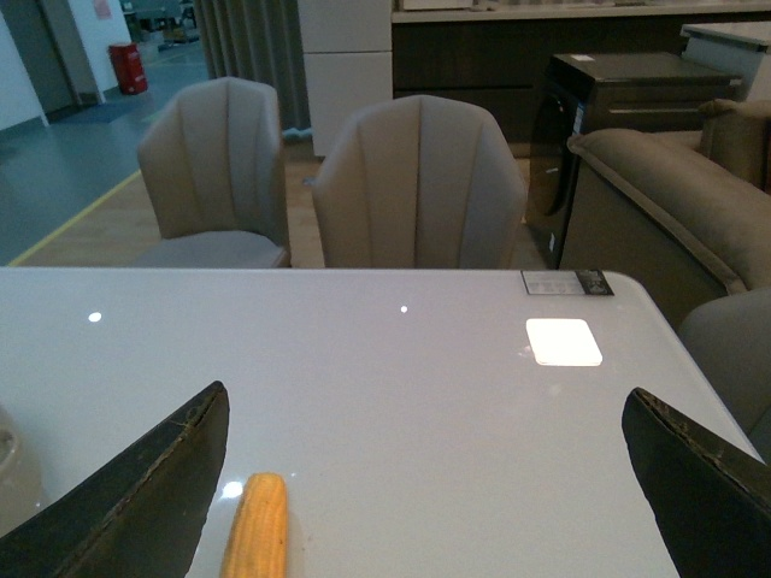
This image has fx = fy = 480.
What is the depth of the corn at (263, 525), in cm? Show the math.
Actual size ≈ 4.3 cm
Opposite edges: (232, 524), (286, 527)
Size in pixels = sqrt((286 - 232)^2 + (527 - 524)^2) = 54 px
Distance from the camera = focal length * actual size / size in pixels = 480 * 4.3 / 54 = 38.2 cm
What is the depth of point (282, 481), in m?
0.434
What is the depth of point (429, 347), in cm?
66.7
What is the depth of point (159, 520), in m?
0.074
